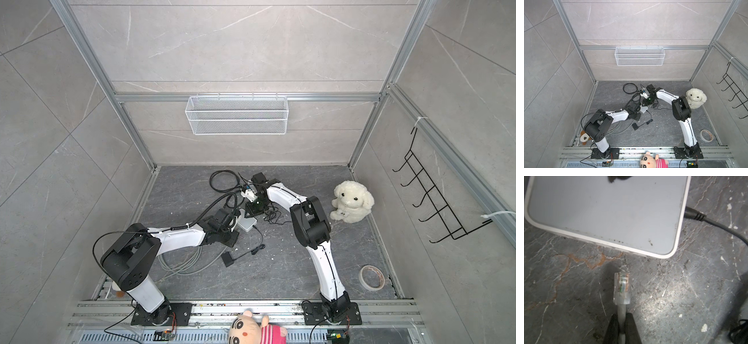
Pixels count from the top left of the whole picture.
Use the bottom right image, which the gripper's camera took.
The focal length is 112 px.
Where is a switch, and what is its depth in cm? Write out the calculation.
Position in the image: (606, 210)
Edges: (528, 182), (683, 212)
Span in the image = √((683 − 528)² + (212 − 182)²) = 158 px
Real span ≈ 10.7 cm
Depth = focal length × real span / span in the image = 112 × 10.7 / 158 = 7.6 cm
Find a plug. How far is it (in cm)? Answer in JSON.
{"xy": [622, 287], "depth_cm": 8.4}
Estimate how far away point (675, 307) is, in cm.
10.4
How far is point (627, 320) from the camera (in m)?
0.083
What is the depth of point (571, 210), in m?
0.073
